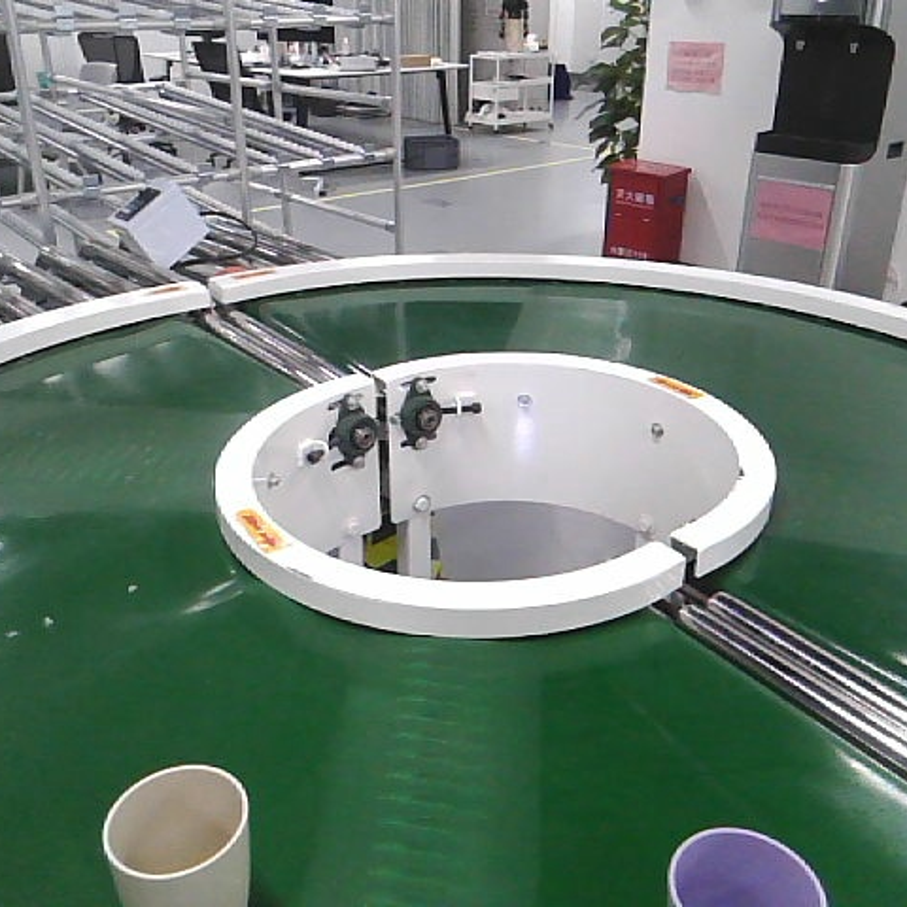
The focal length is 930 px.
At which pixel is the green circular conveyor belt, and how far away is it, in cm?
(53, 607), 88.2 cm
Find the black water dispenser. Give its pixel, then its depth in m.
(828, 191), 3.298 m
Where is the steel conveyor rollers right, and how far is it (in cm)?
(902, 730), 73.7 cm
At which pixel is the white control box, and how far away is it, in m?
(161, 225), 2.034 m
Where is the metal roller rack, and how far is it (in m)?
(31, 161), 2.330 m
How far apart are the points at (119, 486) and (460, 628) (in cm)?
48.6
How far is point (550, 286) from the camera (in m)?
1.794
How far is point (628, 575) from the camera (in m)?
0.844
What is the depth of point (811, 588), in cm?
90.6
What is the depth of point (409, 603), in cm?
81.6
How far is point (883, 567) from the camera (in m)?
0.939
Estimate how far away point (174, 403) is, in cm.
128.1
